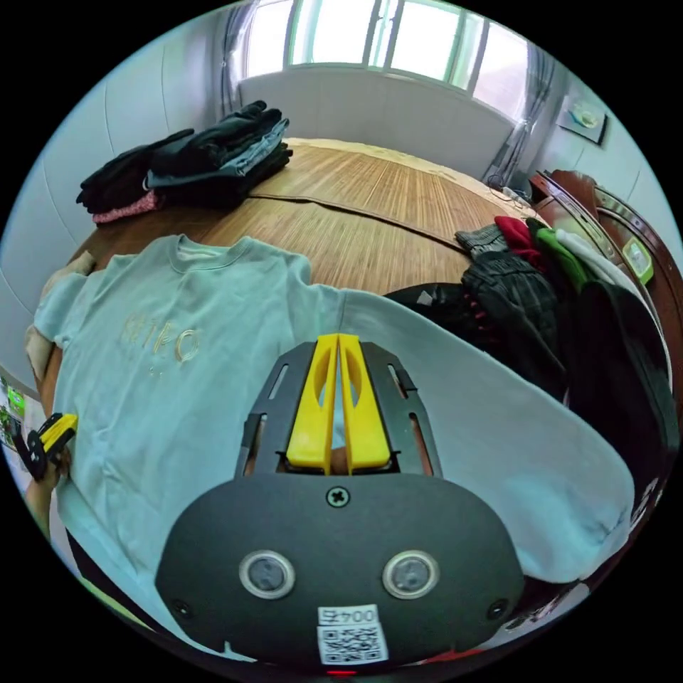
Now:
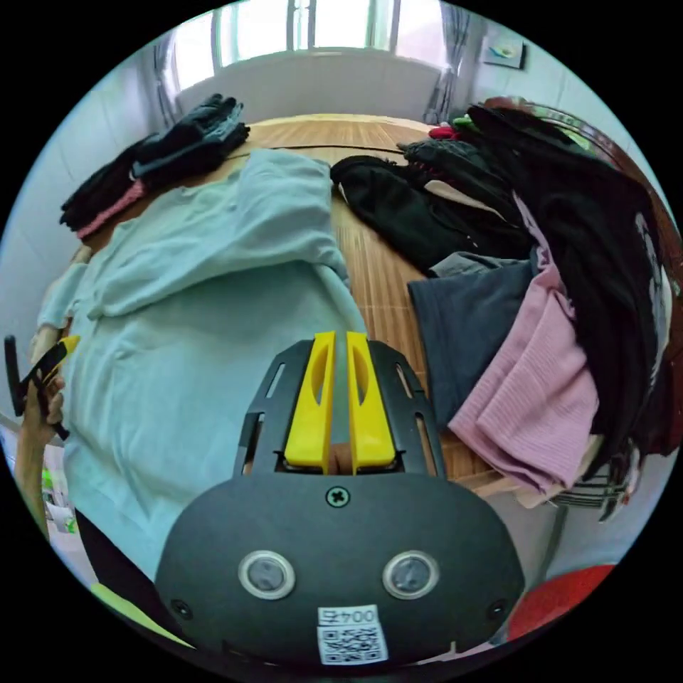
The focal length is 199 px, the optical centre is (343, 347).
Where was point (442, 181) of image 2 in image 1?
[494, 354]
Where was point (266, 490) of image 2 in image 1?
on the gripper
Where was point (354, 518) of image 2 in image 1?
on the gripper
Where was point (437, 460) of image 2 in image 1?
on the gripper
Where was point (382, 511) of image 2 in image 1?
on the gripper
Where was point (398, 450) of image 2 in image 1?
on the gripper
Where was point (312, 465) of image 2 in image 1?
on the gripper
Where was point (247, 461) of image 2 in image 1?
on the gripper
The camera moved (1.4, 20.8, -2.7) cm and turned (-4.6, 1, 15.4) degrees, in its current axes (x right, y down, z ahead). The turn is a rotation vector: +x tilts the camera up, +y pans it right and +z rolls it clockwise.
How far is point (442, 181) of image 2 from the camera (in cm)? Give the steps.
Same point in image 1: (494, 354)
Lens distortion: too large to triangulate
Depth by eye ≈ 22.7 cm
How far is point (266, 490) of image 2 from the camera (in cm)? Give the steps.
Same point in image 1: it moves with the camera, so can't triangulate
Depth by eye ≈ 4.5 cm
